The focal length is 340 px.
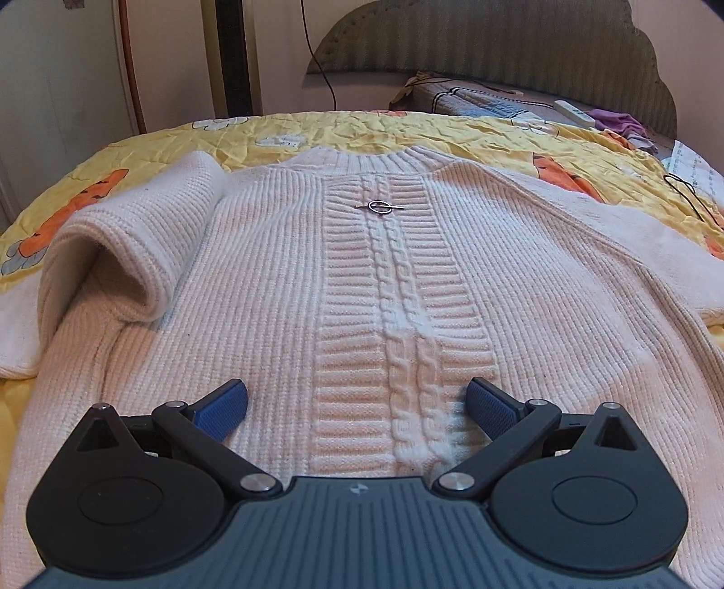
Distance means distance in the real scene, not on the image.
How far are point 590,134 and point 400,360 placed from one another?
0.700 meters

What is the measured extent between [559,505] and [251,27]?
96.3cm

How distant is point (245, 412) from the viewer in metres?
0.129

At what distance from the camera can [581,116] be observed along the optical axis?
2.481 ft

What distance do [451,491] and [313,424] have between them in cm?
7.9

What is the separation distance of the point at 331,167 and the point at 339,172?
0.012m

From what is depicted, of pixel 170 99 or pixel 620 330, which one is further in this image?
pixel 170 99

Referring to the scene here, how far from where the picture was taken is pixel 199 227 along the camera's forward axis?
0.643 ft

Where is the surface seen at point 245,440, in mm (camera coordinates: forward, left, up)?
(120, 44, -54)

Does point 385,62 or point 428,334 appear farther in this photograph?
point 385,62

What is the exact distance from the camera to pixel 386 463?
4.52 inches

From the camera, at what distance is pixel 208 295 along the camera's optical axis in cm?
18.1

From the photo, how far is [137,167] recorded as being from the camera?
14.28 inches

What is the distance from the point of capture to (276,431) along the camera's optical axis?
12.4 cm

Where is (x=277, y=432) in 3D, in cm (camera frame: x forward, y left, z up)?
(12.3, 3.1, -5.1)

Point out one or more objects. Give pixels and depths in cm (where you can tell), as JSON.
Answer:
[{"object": "cream cable-knit sweater", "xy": [376, 290]}, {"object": "small metal ring pin", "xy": [379, 206]}, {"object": "yellow quilt", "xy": [407, 132], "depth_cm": 41.9}]

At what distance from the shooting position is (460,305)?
17.8 centimetres
